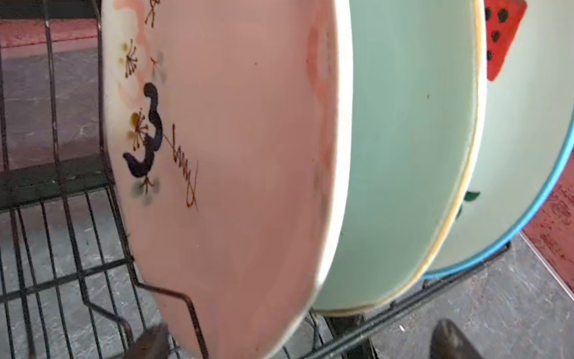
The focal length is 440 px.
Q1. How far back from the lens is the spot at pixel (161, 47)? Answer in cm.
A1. 20.6 centimeters, roughly.

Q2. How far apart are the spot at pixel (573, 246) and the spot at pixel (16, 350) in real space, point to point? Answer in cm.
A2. Around 70.6 centimeters.

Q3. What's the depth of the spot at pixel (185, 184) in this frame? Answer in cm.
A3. The depth is 19.7 centimeters.

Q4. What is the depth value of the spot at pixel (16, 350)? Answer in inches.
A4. The camera is 14.2 inches from the spot at pixel (16, 350).

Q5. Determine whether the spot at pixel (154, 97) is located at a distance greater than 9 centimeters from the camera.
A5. yes

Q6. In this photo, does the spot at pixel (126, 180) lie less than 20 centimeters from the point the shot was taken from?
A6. no

